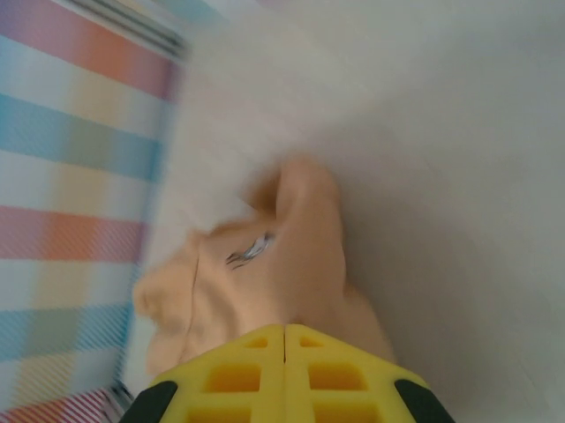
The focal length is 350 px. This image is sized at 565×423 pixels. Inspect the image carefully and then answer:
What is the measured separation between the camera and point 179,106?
0.65 m

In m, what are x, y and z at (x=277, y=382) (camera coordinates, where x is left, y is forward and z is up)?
(0.000, 0.063, -0.031)

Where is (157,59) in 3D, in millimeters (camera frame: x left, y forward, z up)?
(249, 710, 316)

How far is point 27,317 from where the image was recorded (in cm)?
59.4

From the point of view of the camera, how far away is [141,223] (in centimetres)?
72.3

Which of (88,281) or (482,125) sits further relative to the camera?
(88,281)

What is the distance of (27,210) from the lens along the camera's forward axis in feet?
1.90

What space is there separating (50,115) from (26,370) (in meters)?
0.45

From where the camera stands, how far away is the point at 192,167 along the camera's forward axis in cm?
58.7

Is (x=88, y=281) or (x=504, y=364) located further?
(x=88, y=281)

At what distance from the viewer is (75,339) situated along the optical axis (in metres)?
0.65

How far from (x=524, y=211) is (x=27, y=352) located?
2.467 ft

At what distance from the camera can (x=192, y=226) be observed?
56.6cm

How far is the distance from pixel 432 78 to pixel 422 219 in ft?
0.43

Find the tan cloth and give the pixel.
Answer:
(282,256)

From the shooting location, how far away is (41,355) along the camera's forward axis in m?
0.61

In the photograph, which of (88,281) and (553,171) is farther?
(88,281)

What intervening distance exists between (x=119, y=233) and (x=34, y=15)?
0.40 m
